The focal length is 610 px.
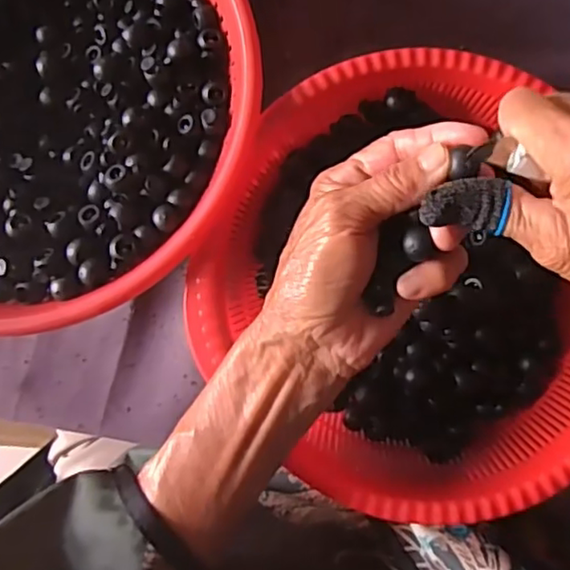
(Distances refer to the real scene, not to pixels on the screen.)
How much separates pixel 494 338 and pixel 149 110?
9.32 inches

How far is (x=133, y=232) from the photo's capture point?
32.9 centimetres

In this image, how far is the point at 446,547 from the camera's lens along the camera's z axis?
12.53 inches

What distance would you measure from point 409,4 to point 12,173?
0.28 m

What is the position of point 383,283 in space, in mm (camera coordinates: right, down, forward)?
(43, -4, 274)

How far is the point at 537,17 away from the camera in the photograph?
0.40m

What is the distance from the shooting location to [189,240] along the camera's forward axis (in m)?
0.32

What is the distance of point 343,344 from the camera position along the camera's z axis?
0.910ft

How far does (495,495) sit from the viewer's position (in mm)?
329

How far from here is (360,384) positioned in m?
0.36

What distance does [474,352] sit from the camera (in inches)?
14.38

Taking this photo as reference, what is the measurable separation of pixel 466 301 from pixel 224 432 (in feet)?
0.50

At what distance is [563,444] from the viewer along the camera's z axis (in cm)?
33.4

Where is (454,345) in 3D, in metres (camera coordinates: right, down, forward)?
(0.096, 0.030, 0.362)

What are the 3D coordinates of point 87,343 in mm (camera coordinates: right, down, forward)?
(-127, 32, 409)

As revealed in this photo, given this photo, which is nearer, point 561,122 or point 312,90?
point 561,122

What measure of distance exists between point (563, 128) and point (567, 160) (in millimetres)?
12

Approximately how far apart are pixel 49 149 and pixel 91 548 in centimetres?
20.6

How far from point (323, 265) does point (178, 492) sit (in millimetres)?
121
